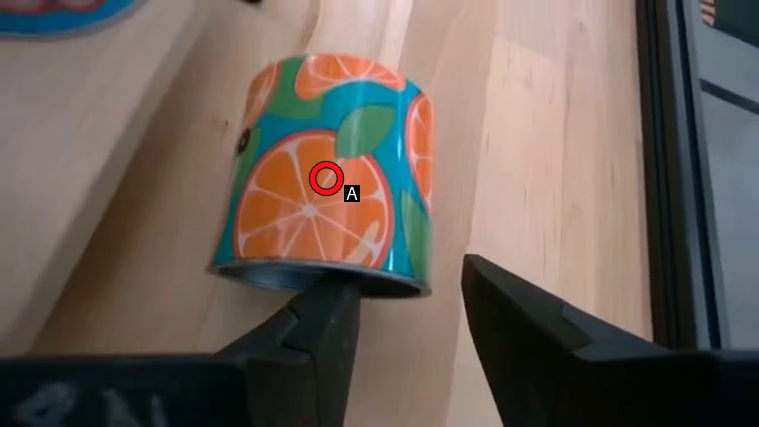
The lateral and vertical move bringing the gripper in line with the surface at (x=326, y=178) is 2.3 centimetres left and 3.2 centimetres up.
